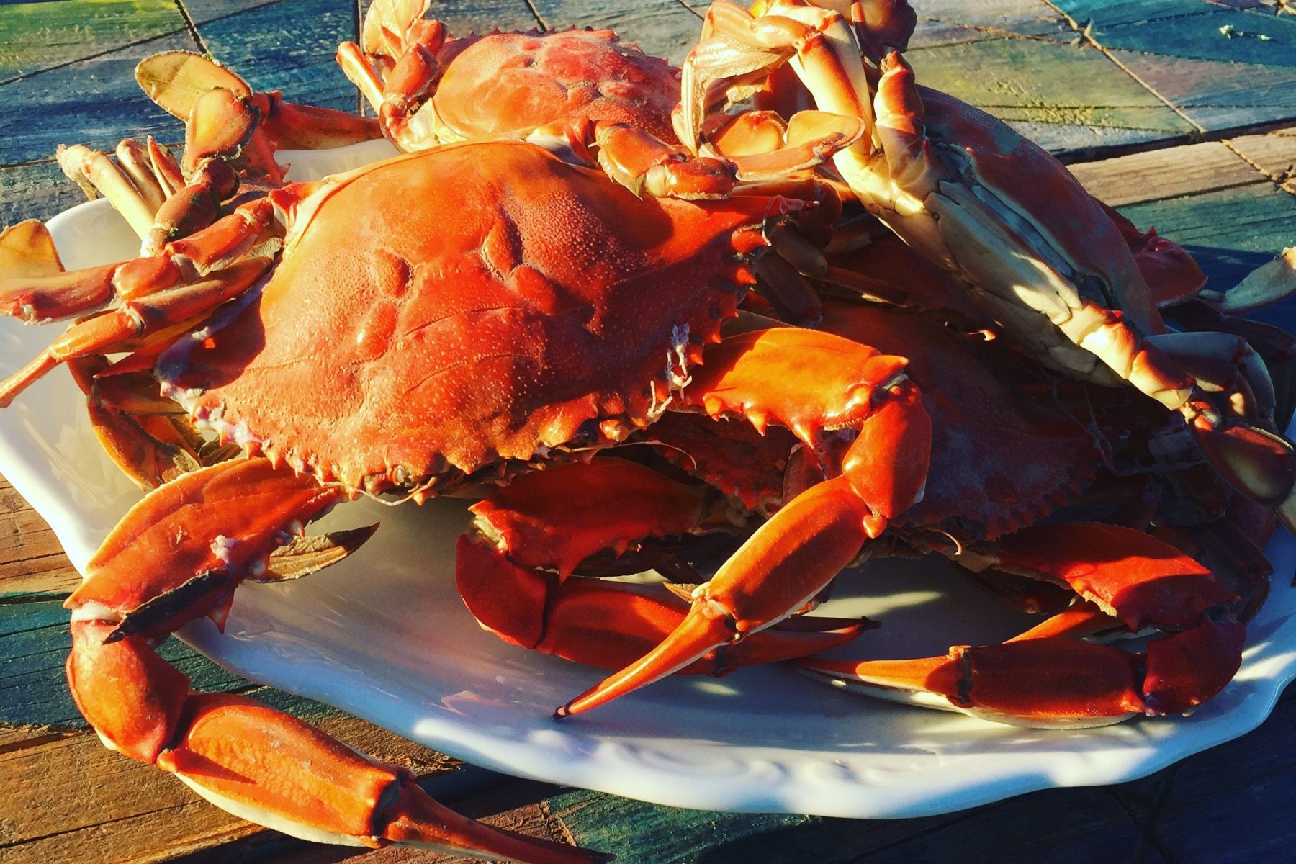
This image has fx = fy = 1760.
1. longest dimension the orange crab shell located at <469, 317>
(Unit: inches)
5.9 in
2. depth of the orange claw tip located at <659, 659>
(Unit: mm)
374 mm
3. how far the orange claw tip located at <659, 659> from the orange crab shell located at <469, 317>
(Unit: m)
0.089 m
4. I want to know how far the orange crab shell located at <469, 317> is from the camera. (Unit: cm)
39.7 cm
